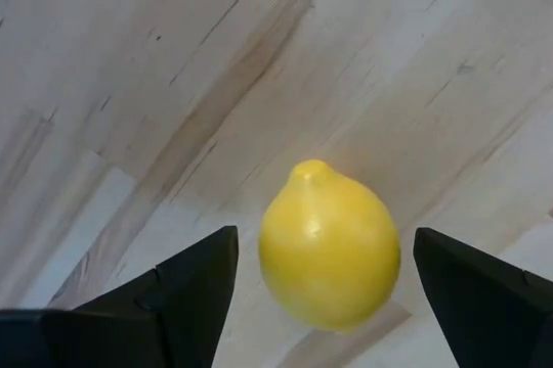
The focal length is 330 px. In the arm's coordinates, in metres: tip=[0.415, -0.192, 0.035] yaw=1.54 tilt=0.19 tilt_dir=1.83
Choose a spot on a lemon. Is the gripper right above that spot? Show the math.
Lemon: at (329, 257)
Going straight down, the gripper lands at: (325, 244)
Error right in the image ~ -0.005 m
Error up in the image ~ 0.007 m (measured in the arm's xy plane; from this camera angle, the point appears below the landing spot)
Image right, in the arm's axes = (cos(yaw), sin(yaw)) = (cos(1.54), sin(1.54)) = (0.031, 1.000)
Image up, in the arm's axes = (-sin(yaw), cos(yaw)) = (-1.000, 0.031)
Move = error right * image right + error up * image up = -0.005 * (0.031, 1.000) + 0.007 * (-1.000, 0.031) = (-0.007, -0.005) m
Target = tip + move = (0.415, -0.192) + (-0.007, -0.005) = (0.408, -0.197) m
Distance to move = sqrt((-0.007)**2 + (-0.005)**2) = 0.009 m
Lined up (within 0.02 m)? 0.009 < 0.02, so yes
